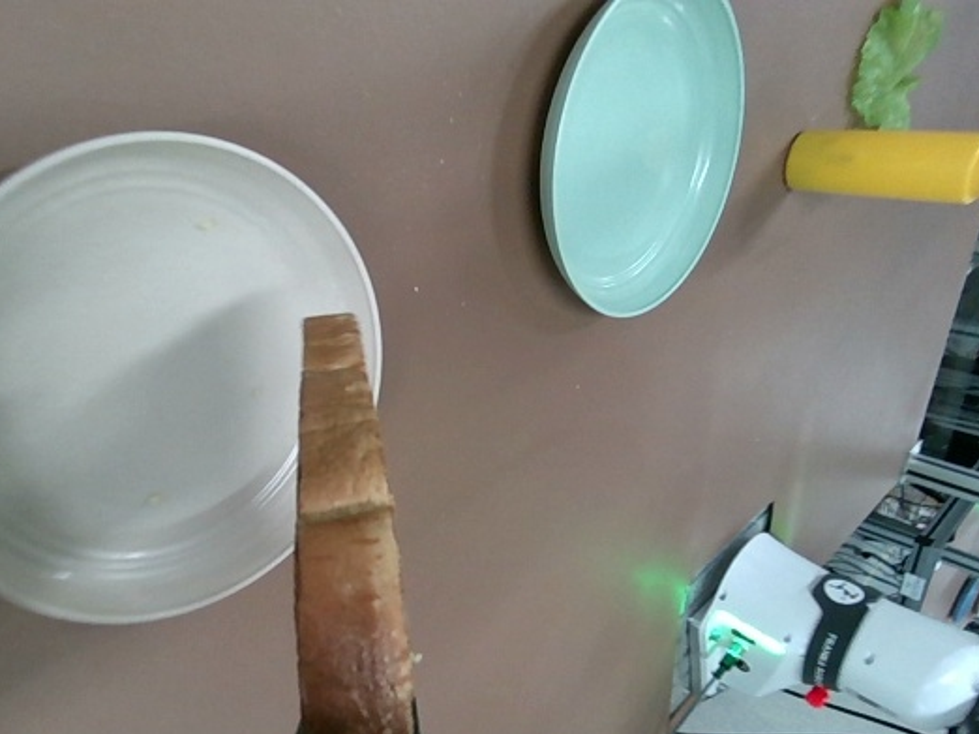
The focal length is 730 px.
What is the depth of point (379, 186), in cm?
35.4
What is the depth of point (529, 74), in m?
0.393
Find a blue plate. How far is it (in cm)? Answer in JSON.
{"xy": [646, 122], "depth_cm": 46.4}
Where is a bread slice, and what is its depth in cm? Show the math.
Pixel: (353, 639)
Edges: (297, 552), (396, 547)
Apparent size = sqrt((396 - 297)^2 + (552 - 547)^2) = 99 px
True size: about 1.6 cm
Distance from the camera = focal length * true size / apparent size = 730 * 1.6 / 99 = 11.8 cm
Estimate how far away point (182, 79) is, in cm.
27.8
